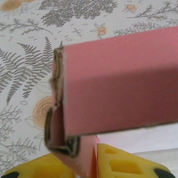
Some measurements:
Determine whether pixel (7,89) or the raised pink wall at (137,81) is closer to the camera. The raised pink wall at (137,81), I think.
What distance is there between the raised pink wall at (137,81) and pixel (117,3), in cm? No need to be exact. They're about 26 cm apart.
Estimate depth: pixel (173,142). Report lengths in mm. About 152 mm from the camera.
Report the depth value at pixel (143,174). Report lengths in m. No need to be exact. It's 0.06 m away.
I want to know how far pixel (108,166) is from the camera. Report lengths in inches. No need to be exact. It's about 3 in away.
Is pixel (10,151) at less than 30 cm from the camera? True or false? true
